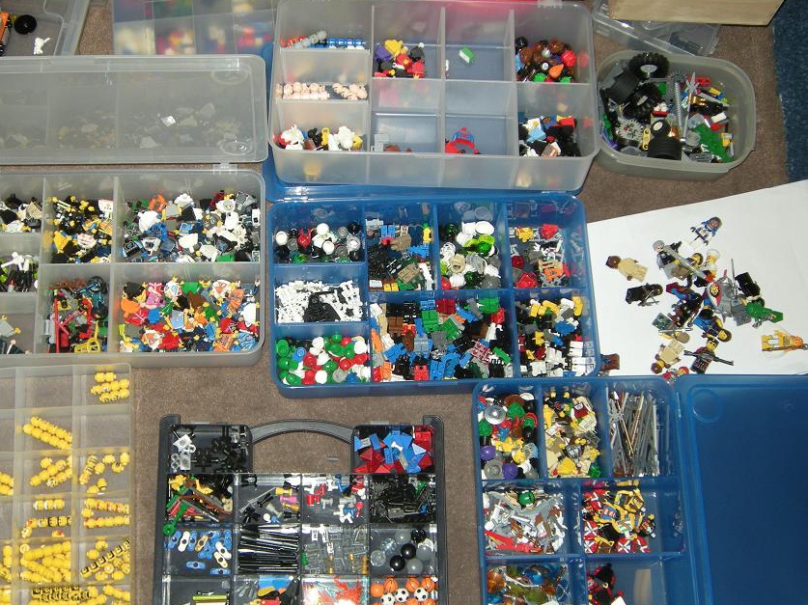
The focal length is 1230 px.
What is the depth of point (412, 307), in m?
1.258
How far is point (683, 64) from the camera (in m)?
1.335
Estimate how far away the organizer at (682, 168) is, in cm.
135.9
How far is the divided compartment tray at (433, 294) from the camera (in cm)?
128.8
